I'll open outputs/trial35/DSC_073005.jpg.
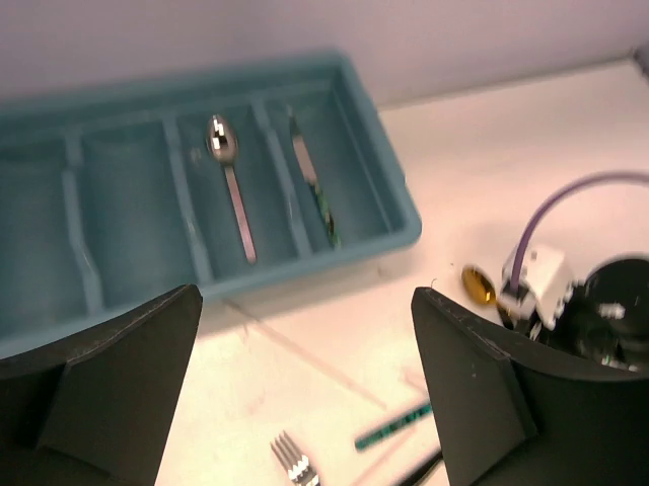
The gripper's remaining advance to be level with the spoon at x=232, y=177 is 13.5 in.
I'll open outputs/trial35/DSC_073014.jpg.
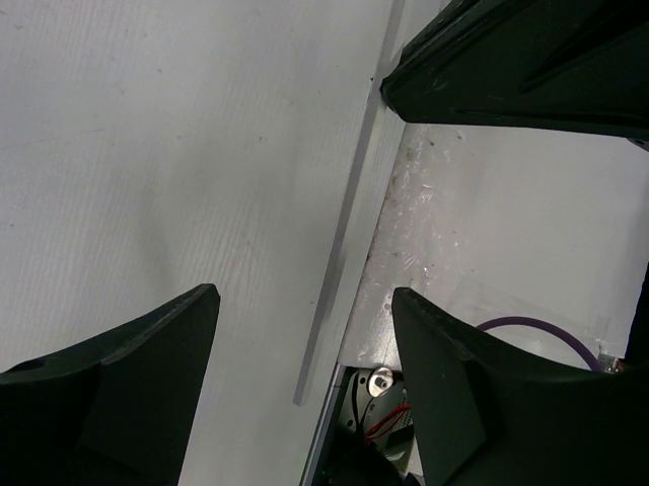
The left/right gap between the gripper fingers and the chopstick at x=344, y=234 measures 1.0 in right.
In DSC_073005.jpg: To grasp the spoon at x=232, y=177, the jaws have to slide left.
